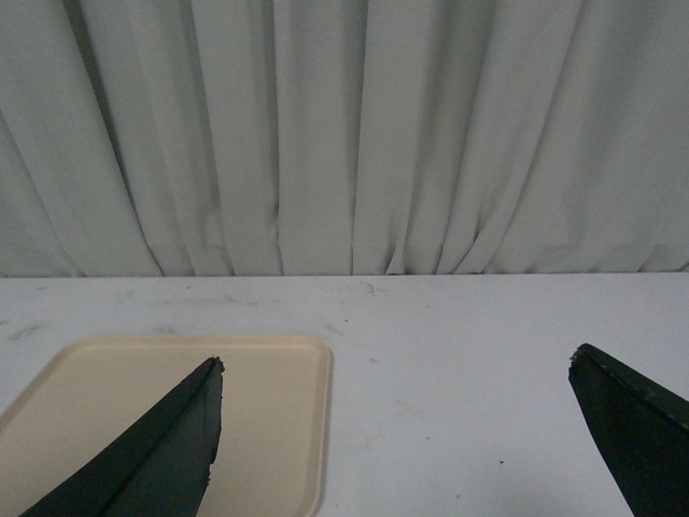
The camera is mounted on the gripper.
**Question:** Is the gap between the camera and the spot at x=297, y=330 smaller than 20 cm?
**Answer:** No.

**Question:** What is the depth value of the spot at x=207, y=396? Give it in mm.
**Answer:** 92 mm, roughly.

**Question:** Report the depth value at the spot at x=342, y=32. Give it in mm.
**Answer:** About 447 mm from the camera.

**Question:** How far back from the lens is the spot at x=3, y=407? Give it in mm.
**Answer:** About 430 mm from the camera.

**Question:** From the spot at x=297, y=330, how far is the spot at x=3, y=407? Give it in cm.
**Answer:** It's about 31.1 cm.

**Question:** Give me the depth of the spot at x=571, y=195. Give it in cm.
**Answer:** Roughly 56.3 cm.

